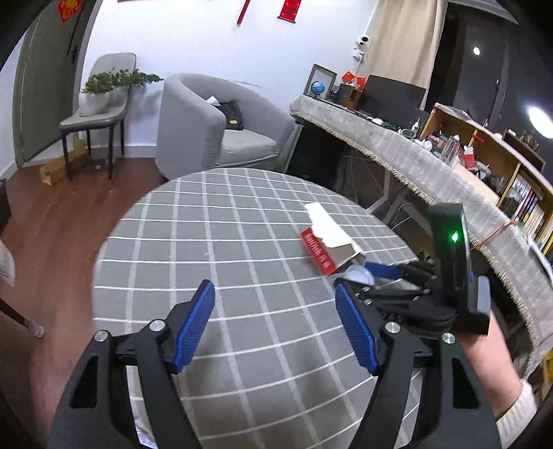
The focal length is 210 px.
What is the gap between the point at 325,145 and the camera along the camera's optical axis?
1.583 metres

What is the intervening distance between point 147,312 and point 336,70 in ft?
6.541

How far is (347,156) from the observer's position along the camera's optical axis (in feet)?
5.432

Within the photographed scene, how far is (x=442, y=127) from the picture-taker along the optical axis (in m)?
0.869

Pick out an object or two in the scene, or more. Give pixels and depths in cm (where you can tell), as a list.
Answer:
- grey armchair [221,128]: 76.5 cm
- lid [359,275]: 24.5 cm
- potted plant [104,93]
- carton [330,242]: 21.0 cm
- fringed cloth [432,166]: 66.6 cm

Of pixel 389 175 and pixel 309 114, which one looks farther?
pixel 309 114

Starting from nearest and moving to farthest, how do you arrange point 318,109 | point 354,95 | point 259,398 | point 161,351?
1. point 161,351
2. point 259,398
3. point 318,109
4. point 354,95

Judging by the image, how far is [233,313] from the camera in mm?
173

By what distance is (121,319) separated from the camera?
129mm

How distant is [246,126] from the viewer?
49.79 inches

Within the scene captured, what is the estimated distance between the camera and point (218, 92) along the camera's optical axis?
45.02 inches

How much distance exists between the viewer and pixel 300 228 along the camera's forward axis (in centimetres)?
30.5

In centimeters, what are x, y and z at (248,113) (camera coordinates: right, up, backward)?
(-17.4, 75.7, -123.7)

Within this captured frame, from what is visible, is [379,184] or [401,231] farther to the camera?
[379,184]

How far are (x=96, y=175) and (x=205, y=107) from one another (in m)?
0.988

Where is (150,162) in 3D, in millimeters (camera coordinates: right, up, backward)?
(-920, 493, -1323)

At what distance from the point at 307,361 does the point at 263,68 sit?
1700 mm

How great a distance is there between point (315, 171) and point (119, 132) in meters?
1.607
